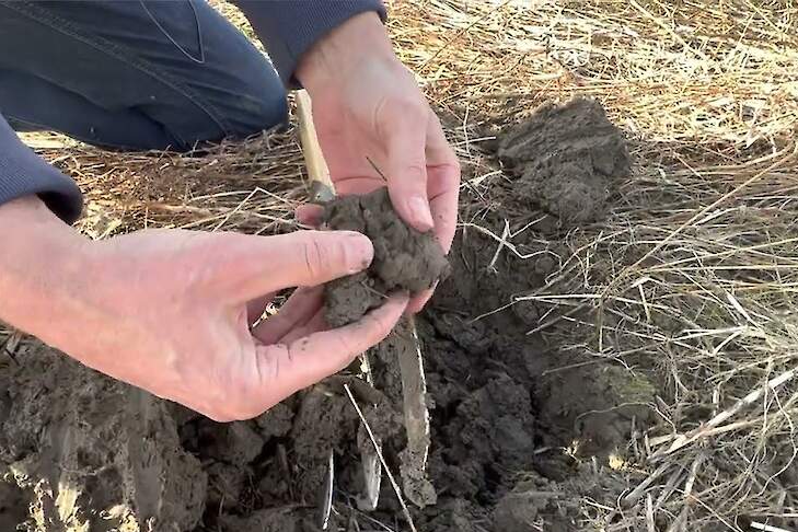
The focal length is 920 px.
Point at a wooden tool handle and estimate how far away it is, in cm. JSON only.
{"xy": [311, 143], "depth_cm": 47.9}
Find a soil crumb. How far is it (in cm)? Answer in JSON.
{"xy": [566, 160], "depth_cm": 50.3}
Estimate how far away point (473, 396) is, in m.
0.433
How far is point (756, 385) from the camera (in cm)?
41.9
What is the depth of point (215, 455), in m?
0.396
